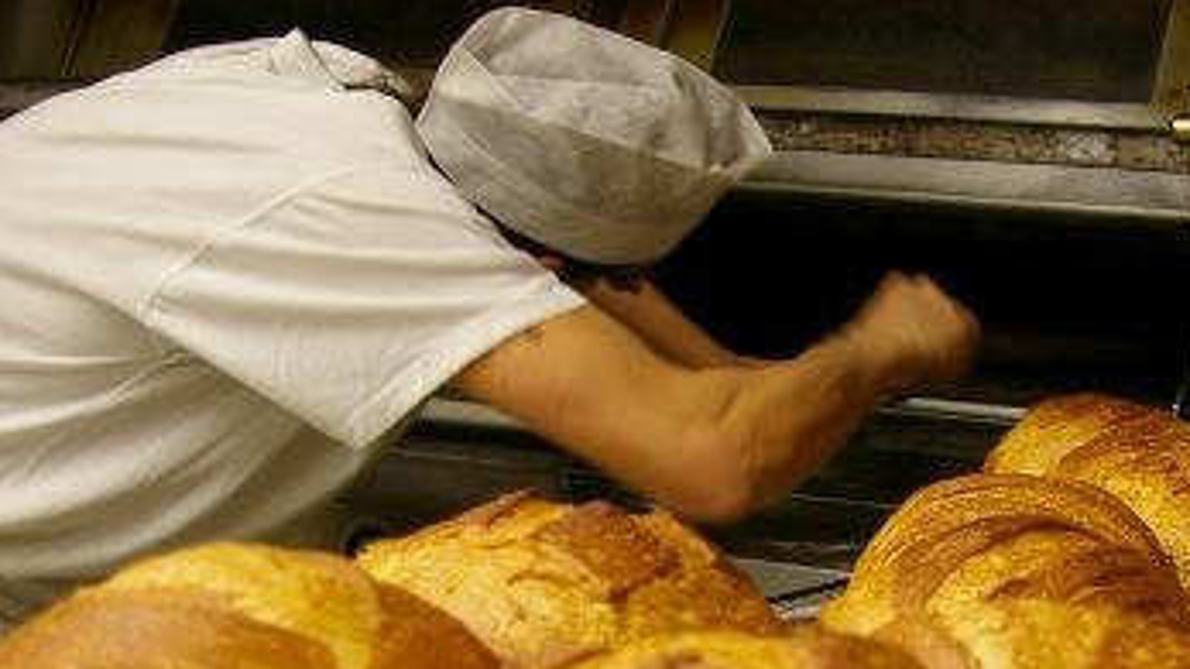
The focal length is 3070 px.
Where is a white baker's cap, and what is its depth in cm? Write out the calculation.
Position in the image: (584, 135)
Edges: (430, 90), (742, 176)
Size in pixels = sqrt((742 - 430)**2 + (176 - 90)**2) = 324 px
Actual size ~ 23.5 cm
Depth = focal length * actual size / size in pixels = 3070 * 23.5 / 324 = 222.7 cm
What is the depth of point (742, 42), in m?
2.88
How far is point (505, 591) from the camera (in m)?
1.60
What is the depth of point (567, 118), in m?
2.19
